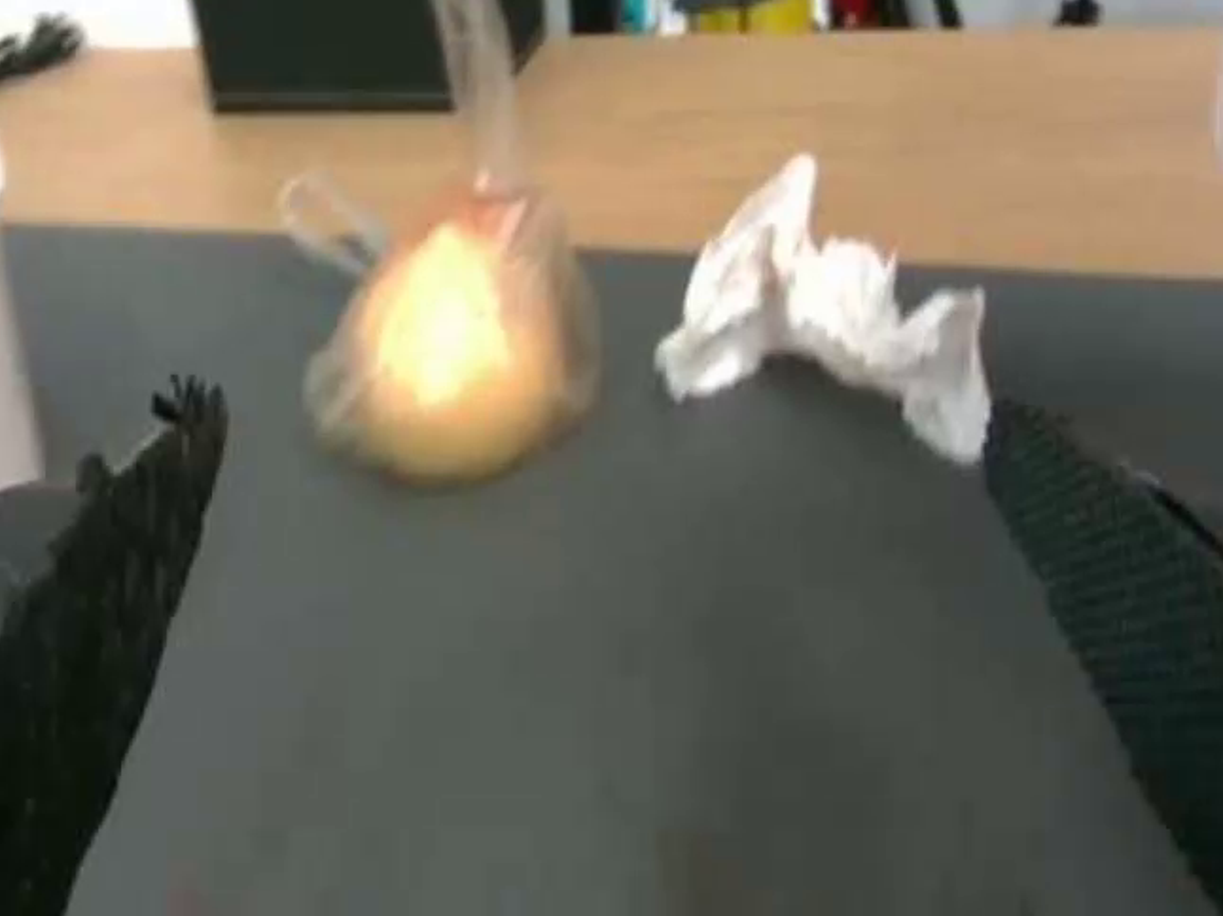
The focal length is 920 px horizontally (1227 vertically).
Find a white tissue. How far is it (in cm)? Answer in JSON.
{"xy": [773, 290], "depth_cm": 32.9}
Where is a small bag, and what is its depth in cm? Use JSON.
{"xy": [457, 360], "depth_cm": 29.8}
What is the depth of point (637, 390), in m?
0.339
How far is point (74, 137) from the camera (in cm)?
60.8
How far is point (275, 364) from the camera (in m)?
0.380
